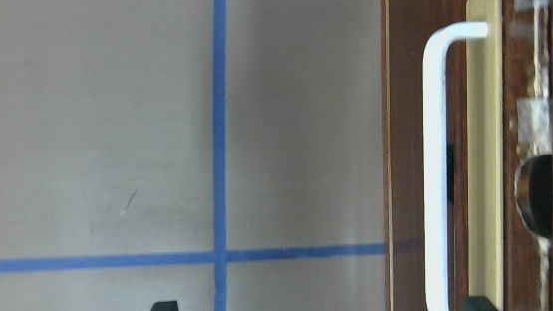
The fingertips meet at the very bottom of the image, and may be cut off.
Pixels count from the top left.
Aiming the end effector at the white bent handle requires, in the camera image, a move up.
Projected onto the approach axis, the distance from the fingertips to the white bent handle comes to 9.8 centimeters.
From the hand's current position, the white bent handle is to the right.
